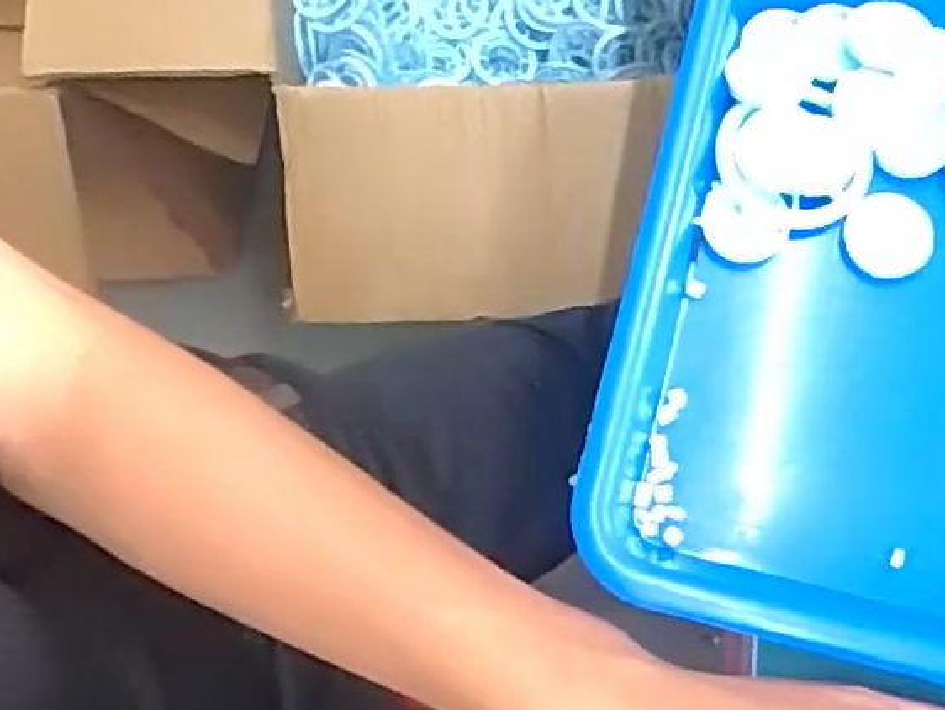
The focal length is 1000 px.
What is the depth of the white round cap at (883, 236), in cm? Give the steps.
Edge pixels: (842, 236), (935, 236)
Real span ≈ 3.4 cm
Span in pixels = 935 − 842 = 93 px
Distance = focal length × real span / span in pixels = 1000 × 3.4 / 93 = 36.6 cm
